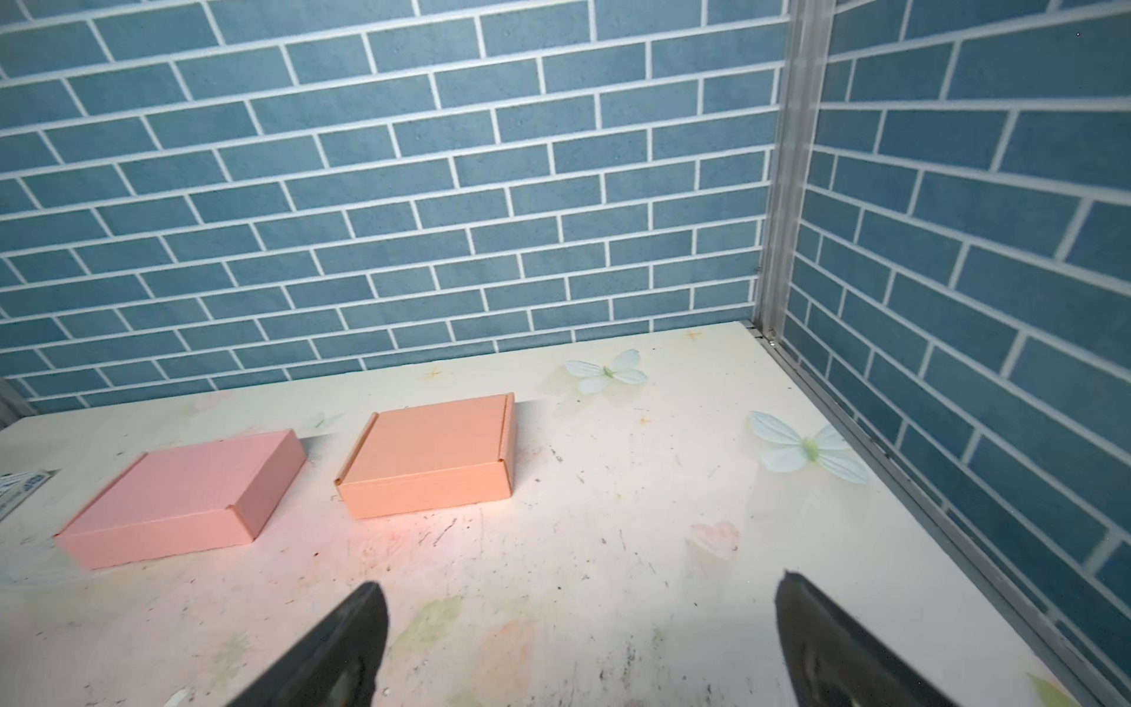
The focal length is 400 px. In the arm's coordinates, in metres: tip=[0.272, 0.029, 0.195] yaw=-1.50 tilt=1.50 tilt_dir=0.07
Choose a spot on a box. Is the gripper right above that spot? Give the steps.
Box: at (194, 496)
Going straight down, the gripper lands: below the picture
Offset right in the picture ~ -0.364 m
Offset up in the picture ~ 0.208 m
Picture right, in the arm's axes = (cos(yaw), sin(yaw)) = (cos(-1.50), sin(-1.50)) = (0.071, -0.997)
Picture up, in the arm's axes = (-sin(yaw), cos(yaw)) = (0.997, 0.071)
Move = offset right * picture right + offset up * picture up = -0.364 * (0.071, -0.997) + 0.208 * (0.997, 0.071) = (0.182, 0.378) m
Goal = tip + move = (0.272, 0.029) + (0.182, 0.378) = (0.454, 0.407) m
Distance to move = sqrt(0.182**2 + 0.378**2) = 0.420 m
Lined up (within 0.02 m)? 0.420 >= 0.02, so no
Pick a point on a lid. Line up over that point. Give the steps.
Lid: at (449, 435)
Going straight down, the gripper lands: below the picture
Offset right in the picture ~ -0.137 m
Offset up in the picture ~ 0.254 m
Picture right, in the arm's axes = (cos(yaw), sin(yaw)) = (cos(-1.50), sin(-1.50)) = (0.071, -0.997)
Picture up, in the arm's axes = (-sin(yaw), cos(yaw)) = (0.997, 0.071)
Move = offset right * picture right + offset up * picture up = -0.137 * (0.071, -0.997) + 0.254 * (0.997, 0.071) = (0.244, 0.155) m
Goal = tip + move = (0.272, 0.029) + (0.244, 0.155) = (0.516, 0.184) m
Distance to move = sqrt(0.244**2 + 0.155**2) = 0.289 m
Lined up already (within 0.02 m)? 0.289 >= 0.02, so no
